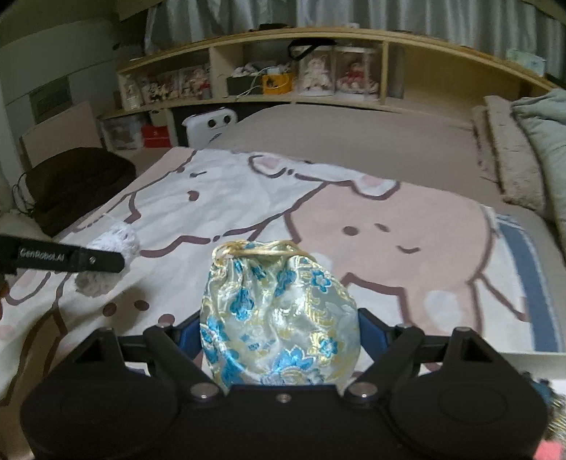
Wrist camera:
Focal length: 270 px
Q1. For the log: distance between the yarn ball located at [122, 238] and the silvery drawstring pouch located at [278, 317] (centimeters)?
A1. 18.1 centimeters

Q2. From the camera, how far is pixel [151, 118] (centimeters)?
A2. 128.9 centimeters

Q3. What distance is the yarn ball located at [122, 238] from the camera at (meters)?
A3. 0.216 meters

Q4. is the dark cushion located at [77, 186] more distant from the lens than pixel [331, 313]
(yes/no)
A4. yes

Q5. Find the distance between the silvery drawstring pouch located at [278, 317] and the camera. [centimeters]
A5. 11.1 centimeters

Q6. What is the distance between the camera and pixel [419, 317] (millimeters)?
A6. 256 millimeters

